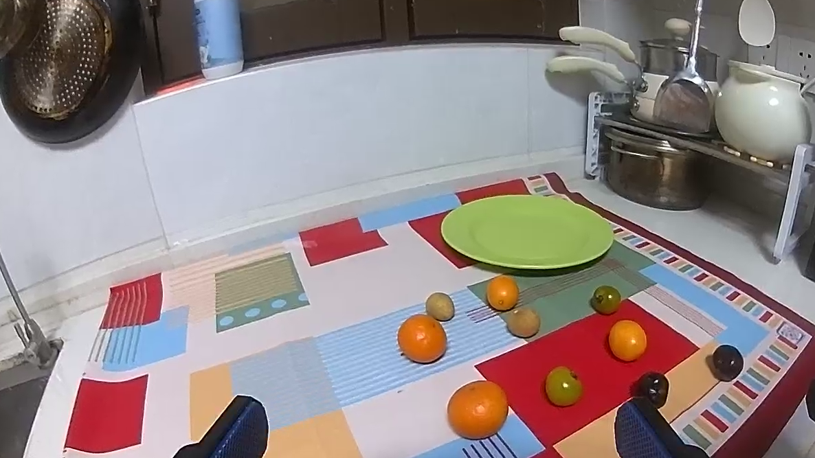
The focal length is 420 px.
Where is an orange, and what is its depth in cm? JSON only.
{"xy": [478, 404], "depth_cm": 26.7}
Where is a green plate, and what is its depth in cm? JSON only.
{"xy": [501, 231], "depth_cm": 55.5}
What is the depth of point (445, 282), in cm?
46.1
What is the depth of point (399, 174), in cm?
61.5
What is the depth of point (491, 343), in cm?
36.8
